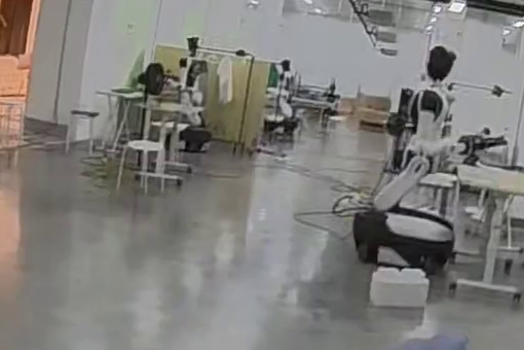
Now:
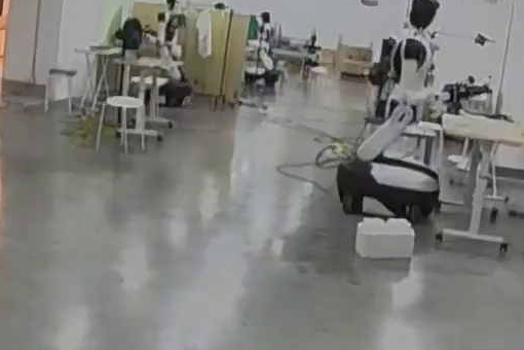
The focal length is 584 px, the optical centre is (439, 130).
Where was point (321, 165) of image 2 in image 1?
[337, 213]
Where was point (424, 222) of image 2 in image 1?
[439, 272]
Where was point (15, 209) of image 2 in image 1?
[34, 246]
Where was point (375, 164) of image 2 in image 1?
[391, 213]
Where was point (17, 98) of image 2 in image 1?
[39, 137]
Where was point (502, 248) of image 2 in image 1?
[516, 298]
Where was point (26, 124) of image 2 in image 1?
[46, 162]
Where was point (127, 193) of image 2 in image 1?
[145, 235]
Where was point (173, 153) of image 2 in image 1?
[191, 198]
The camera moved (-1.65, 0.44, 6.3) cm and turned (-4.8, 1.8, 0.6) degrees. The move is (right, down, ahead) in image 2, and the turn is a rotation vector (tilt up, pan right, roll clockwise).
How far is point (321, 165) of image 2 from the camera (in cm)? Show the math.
Match in image 1: (337, 213)
Lens distortion: small
Corrected for the turn = (337, 213) rotated by (4.8, -1.8, -0.6) degrees = (320, 165)
Disparity in x = 320 − 321 = -1 px, too small to triangulate
Depth by eye ≈ 504.3 cm
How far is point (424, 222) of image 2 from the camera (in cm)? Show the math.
Match in image 1: (439, 272)
Lens distortion: small
Corrected for the turn = (439, 272) rotated by (4.8, -1.8, -0.6) degrees = (422, 221)
Disparity in x = 422 − 424 = -2 px, too small to triangulate
Depth by eye ≈ 381.9 cm
